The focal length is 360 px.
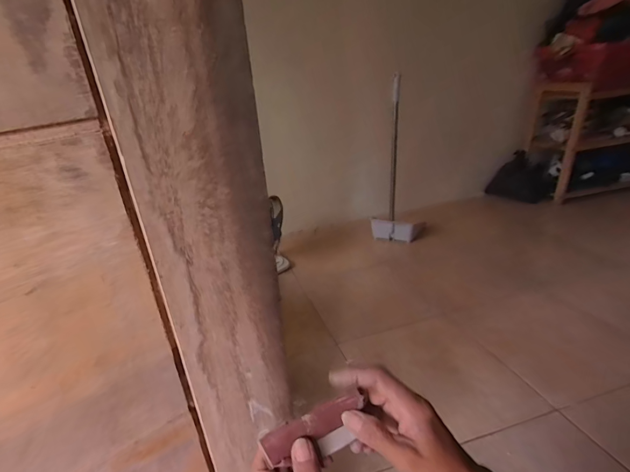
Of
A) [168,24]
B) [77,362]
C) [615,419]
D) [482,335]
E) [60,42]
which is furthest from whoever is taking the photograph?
[482,335]

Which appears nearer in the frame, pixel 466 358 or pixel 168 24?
pixel 168 24

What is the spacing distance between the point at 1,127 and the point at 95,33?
0.254ft

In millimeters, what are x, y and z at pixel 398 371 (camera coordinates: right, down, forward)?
(229, 384, 1048)

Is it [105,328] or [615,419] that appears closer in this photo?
[105,328]

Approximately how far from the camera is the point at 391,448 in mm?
322

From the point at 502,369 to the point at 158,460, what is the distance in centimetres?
97.8

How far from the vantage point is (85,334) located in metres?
0.253

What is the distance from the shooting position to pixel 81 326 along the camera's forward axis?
0.818 feet

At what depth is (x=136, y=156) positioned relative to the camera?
0.780 feet

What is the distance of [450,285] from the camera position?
4.601 ft

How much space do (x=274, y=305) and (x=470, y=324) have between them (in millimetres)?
1008

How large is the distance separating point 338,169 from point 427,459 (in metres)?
1.899

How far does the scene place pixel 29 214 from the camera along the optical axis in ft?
0.683

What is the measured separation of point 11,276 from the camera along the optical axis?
0.209 metres

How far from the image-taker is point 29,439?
0.250 m

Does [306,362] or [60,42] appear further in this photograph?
[306,362]

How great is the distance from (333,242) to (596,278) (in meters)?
1.038

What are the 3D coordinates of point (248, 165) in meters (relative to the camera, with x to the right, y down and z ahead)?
(-0.058, -0.060, 0.301)

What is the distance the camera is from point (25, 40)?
0.604ft

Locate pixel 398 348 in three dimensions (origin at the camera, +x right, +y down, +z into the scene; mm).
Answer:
(242, 334, 1100)

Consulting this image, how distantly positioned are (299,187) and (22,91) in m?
2.068

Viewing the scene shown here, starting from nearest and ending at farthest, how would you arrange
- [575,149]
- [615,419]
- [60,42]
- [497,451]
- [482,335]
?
1. [60,42]
2. [497,451]
3. [615,419]
4. [482,335]
5. [575,149]
